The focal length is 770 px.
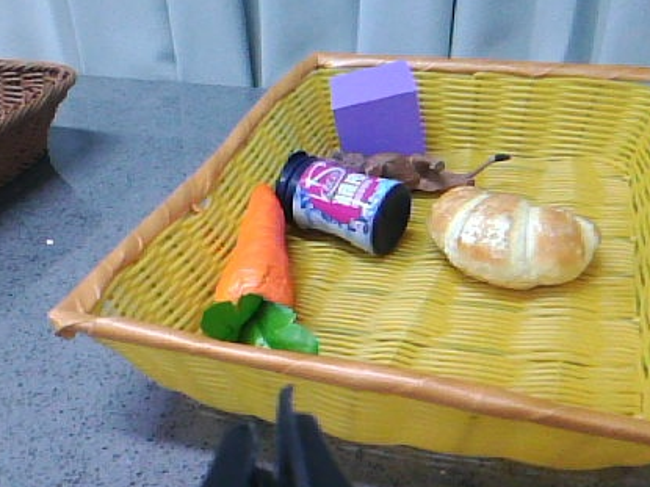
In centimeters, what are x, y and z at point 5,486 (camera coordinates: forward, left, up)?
(33.4, 14.3, -10.9)

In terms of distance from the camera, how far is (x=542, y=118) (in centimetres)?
60.5

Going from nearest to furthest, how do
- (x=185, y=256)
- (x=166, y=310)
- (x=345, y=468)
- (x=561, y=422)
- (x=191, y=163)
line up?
(x=561, y=422)
(x=345, y=468)
(x=166, y=310)
(x=185, y=256)
(x=191, y=163)

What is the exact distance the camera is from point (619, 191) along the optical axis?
56.0 centimetres

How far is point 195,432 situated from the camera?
366 mm

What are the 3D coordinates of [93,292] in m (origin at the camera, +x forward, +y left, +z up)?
(0.353, 0.108, -0.023)

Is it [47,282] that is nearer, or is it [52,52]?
[47,282]

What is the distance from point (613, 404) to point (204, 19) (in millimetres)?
562

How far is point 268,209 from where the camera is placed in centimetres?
47.0

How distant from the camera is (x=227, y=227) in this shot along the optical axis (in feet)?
1.531

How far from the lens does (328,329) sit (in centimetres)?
42.7

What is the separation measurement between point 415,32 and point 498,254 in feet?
1.170

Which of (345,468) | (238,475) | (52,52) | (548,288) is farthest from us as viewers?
(52,52)

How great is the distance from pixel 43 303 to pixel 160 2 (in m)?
0.426

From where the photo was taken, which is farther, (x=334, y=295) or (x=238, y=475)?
(x=334, y=295)

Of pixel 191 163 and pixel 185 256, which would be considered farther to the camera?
pixel 191 163

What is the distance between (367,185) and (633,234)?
17.3 cm

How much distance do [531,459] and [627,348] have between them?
0.379 feet

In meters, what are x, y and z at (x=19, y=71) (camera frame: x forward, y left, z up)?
(0.645, 0.260, 0.147)

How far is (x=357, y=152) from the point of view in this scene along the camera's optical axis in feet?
1.841

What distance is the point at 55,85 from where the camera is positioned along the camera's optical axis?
59.8cm

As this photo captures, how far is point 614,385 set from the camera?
0.386 metres

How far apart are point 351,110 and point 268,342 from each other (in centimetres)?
23.0
